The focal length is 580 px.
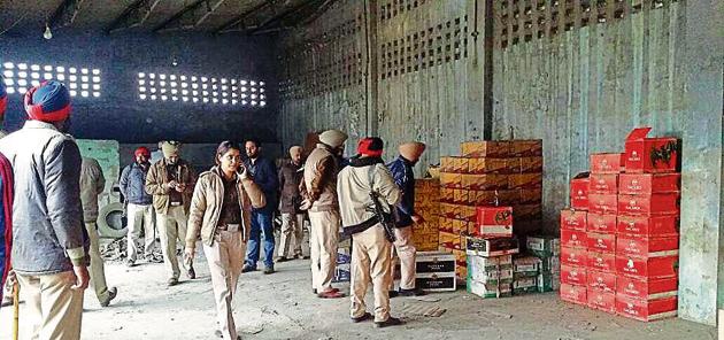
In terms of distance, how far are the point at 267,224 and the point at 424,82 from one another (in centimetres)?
331

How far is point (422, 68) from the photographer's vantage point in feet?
29.3

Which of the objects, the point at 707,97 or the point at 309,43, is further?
the point at 309,43

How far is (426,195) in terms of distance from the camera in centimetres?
718

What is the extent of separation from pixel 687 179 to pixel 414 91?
190 inches

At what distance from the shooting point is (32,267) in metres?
3.04

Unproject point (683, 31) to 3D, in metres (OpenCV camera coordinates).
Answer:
(2.79, -1.20, 5.04)

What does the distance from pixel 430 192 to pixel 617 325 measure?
9.36 feet

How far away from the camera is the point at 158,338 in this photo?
466cm

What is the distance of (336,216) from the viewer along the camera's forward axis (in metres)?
5.96

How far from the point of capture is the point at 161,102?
12750mm

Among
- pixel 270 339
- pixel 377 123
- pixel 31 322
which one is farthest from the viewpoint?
pixel 377 123

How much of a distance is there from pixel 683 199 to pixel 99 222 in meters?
9.00

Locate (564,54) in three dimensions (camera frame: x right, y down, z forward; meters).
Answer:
(2.23, -1.27, 6.37)

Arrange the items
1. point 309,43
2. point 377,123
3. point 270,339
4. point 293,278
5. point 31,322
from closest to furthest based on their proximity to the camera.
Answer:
point 31,322 → point 270,339 → point 293,278 → point 377,123 → point 309,43

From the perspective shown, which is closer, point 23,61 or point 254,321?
point 254,321

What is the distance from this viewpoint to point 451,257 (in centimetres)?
618

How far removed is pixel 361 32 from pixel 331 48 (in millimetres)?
1304

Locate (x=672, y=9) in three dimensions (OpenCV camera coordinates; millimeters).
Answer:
(2766, -1427, 5168)

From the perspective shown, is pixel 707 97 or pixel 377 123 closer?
pixel 707 97

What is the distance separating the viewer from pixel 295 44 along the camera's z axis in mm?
13086

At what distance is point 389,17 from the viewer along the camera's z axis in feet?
32.0

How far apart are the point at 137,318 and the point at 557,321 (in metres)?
3.73
